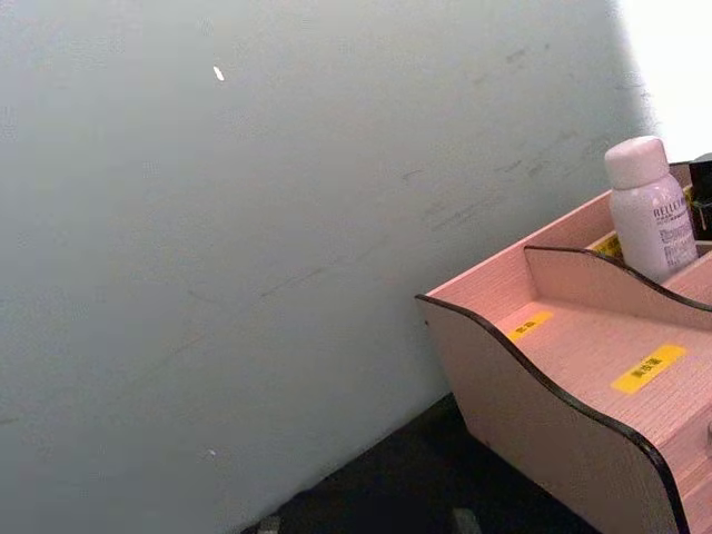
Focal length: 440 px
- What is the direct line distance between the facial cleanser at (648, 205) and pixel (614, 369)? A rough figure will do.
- 15 cm
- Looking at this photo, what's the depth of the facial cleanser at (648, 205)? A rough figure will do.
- 38 cm
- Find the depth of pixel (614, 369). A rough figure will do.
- 35 cm
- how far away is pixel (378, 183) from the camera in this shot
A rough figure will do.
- 46 cm
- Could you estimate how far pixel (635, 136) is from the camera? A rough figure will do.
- 58 cm
